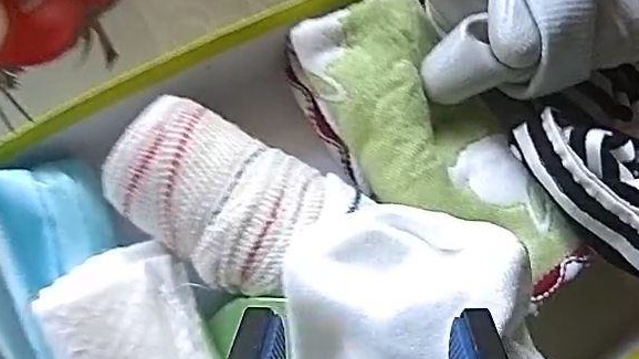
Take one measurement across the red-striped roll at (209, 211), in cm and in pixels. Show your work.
Actual span ≈ 3.8 cm
Opposite edges: (177, 254), (261, 143)
Apparent span = √((261 − 177)² + (254 − 143)²) = 139 px
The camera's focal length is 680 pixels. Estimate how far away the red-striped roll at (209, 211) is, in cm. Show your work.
Distance = focal length × actual span / apparent span = 680 × 3.8 / 139 = 18.6 cm
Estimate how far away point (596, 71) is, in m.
0.240
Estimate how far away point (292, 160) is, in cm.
19.1
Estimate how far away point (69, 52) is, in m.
0.227
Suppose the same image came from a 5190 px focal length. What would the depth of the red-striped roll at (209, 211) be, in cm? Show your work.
Distance = focal length × actual span / apparent span = 5190 × 3.8 / 139 = 141.9 cm
